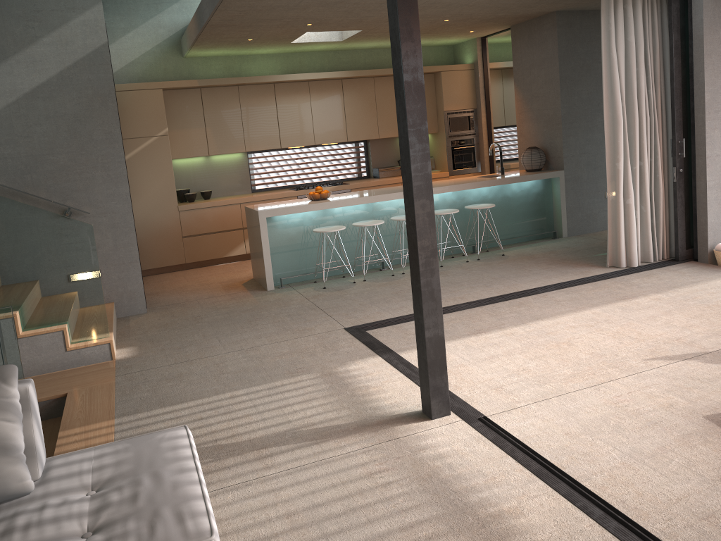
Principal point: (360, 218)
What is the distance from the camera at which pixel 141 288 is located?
6.46 metres

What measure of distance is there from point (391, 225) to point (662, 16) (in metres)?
3.68

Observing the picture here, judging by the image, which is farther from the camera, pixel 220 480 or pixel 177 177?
pixel 177 177

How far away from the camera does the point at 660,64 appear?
6.40m

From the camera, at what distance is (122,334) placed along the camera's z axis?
5799 mm

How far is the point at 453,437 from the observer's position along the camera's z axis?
3.29m

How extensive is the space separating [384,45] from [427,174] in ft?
22.1

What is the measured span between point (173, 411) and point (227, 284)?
3532 millimetres

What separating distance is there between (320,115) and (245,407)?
6065 mm

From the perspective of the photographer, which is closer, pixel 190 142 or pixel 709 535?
pixel 709 535

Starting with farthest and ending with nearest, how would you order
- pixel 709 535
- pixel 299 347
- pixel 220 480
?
1. pixel 299 347
2. pixel 220 480
3. pixel 709 535

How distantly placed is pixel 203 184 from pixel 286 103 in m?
1.71

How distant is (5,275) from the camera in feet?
15.8

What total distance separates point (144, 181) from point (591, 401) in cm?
651

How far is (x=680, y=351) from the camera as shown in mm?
4198

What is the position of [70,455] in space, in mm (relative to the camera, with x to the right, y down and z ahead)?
(-1248, 1021, 2681)

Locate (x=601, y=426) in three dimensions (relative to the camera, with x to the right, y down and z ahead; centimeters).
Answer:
(128, 110, 330)

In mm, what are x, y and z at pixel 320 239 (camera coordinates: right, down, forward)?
(-466, 253, 7293)

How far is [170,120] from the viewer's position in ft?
28.1

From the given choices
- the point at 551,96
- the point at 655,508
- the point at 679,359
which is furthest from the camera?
the point at 551,96

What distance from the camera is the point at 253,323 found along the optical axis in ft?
18.8

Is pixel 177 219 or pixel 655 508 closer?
pixel 655 508

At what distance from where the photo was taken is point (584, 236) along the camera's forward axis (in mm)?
8309
